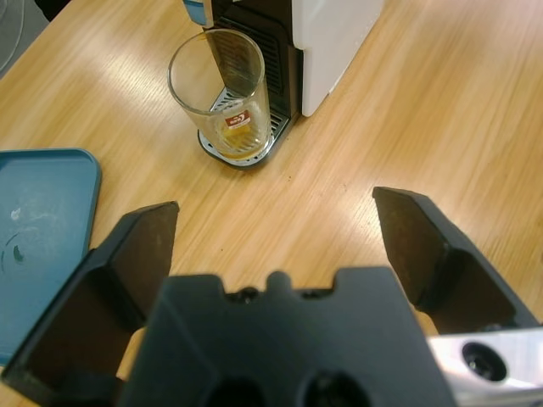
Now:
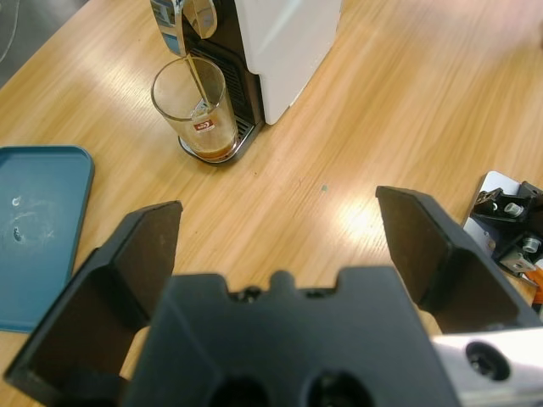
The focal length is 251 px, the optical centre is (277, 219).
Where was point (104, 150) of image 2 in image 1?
[112, 152]
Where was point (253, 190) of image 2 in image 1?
[288, 197]
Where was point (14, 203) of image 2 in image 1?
[13, 216]
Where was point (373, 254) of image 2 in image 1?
hidden
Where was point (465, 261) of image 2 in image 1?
on the gripper
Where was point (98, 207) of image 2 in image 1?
[107, 220]
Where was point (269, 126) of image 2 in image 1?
[305, 119]
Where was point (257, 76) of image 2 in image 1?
[301, 53]
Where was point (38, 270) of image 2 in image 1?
[42, 294]
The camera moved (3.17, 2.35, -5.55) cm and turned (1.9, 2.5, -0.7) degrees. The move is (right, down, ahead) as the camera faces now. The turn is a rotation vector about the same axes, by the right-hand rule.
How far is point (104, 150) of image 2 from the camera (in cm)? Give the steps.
In image 1: (112, 152)
Lens distortion: small
With the camera's turn undone = (112, 152) rotated by (-1.9, -2.5, 0.7) degrees = (98, 157)
Shift in y = 157 - 150 = 7 px, too small to triangulate
Estimated depth ≈ 34.8 cm
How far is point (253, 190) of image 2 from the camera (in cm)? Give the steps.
In image 1: (288, 197)
Lens distortion: small
With the camera's turn undone = (288, 197) rotated by (-1.9, -2.5, 0.7) degrees = (277, 205)
Shift in x = 277 - 253 = 24 px
Pixels from centre = 277 - 277 = 0 px
Depth = (focal length · move right - pixels from centre · move ahead) / shift = (251 · 3.17 - 0 · (-5.55)) / 24 = (795.67 - 0) / 24 = 795.67 / 24 = 33.2 cm
